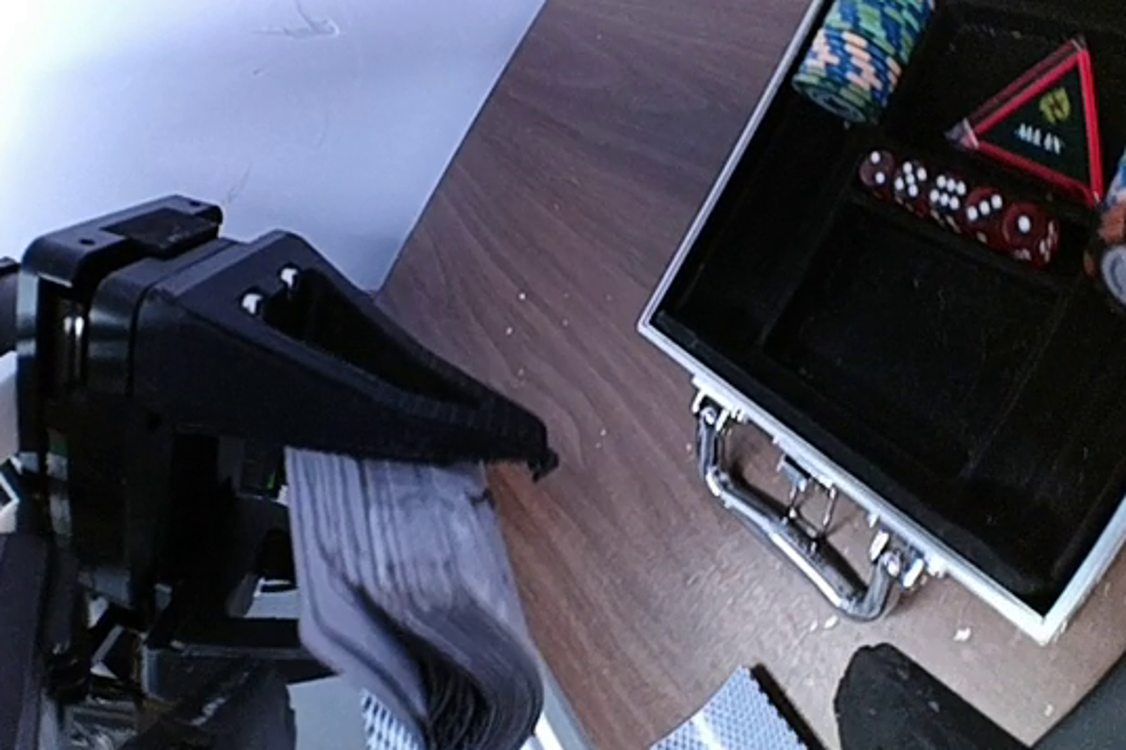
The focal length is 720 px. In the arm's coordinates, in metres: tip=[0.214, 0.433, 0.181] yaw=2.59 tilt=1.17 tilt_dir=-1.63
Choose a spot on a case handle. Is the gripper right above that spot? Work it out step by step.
Case handle: at (860, 597)
Going straight down, the gripper lands at: (953, 660)
Error right in the picture ≈ -0.028 m
Error up in the picture ≈ 0.028 m
Picture right, in the arm's axes = (cos(yaw), sin(yaw)) = (cos(2.59), sin(2.59)) = (-0.852, 0.524)
Picture up, in the arm's axes = (-sin(yaw), cos(yaw)) = (-0.524, -0.852)
Move = error right × picture right + error up × picture up = -0.028 × (-0.852, 0.524) + 0.028 × (-0.524, -0.852) = (0.009, -0.039) m
Target = tip + move = (0.214, 0.433) + (0.009, -0.039) = (0.223, 0.394) m
Distance to move = √(0.009² + (-0.039)²) = 0.040 m
Lined up (within 0.02 m)? 0.040 ≥ 0.02, so no
